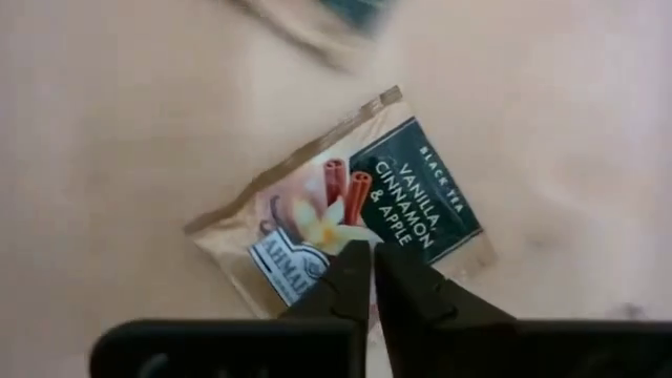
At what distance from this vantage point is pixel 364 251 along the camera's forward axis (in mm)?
92

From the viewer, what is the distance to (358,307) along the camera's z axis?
0.062 metres

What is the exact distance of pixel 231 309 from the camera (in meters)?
0.102

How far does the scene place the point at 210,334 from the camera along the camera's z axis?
35 millimetres

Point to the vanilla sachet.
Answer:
[347,204]

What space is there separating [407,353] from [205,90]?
84mm

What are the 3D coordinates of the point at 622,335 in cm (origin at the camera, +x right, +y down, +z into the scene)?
(3.0, 1.5, 3.5)

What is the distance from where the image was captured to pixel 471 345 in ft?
0.148

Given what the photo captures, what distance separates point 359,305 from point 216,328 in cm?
3.4

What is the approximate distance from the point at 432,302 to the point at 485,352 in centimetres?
2.2

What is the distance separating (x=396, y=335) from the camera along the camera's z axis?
0.261 ft

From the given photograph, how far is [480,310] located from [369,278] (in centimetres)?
2.4

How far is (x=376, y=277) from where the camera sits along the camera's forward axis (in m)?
0.094

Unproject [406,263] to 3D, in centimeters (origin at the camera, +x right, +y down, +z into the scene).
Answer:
(1.7, 1.8, 8.5)

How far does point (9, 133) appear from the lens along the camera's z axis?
9.1 cm
